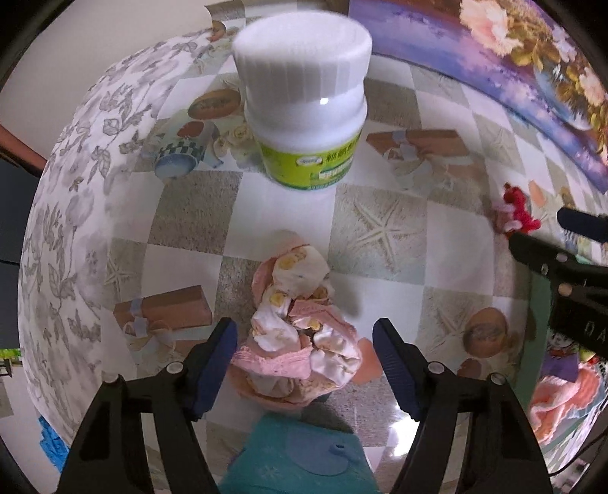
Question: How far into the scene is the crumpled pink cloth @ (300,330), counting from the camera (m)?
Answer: 0.119 m.

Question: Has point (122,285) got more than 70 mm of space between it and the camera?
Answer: Yep.

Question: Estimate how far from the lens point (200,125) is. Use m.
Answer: 0.162 m.

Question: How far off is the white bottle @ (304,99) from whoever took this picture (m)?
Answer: 0.066 m.

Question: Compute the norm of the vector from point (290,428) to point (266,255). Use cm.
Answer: 10.9 cm.

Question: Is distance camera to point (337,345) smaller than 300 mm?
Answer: Yep.

